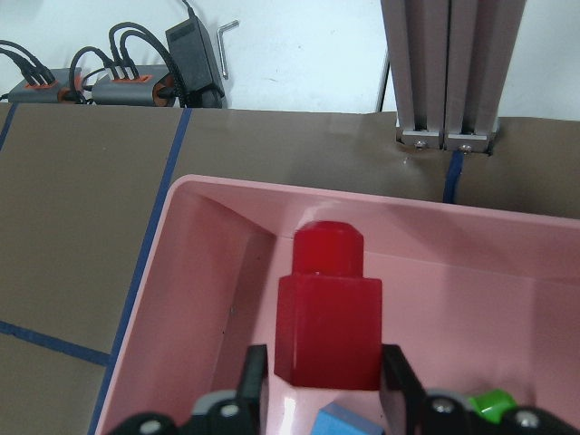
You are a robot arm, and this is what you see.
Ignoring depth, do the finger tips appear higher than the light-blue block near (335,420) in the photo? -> Yes.
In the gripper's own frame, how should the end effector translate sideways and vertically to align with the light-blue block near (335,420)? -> Right: 0.6 inches, down: 3.0 inches.
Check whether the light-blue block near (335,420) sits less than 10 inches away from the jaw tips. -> Yes.
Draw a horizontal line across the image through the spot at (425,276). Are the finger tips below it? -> Yes.
